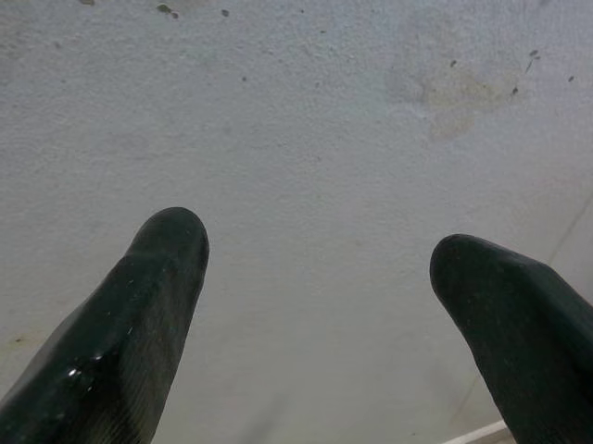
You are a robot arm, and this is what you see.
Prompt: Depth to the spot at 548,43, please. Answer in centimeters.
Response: 25.7 cm

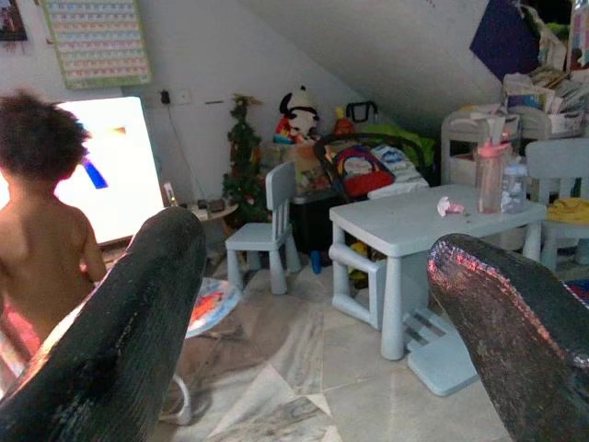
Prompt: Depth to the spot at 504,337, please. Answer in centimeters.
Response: 7.2 cm

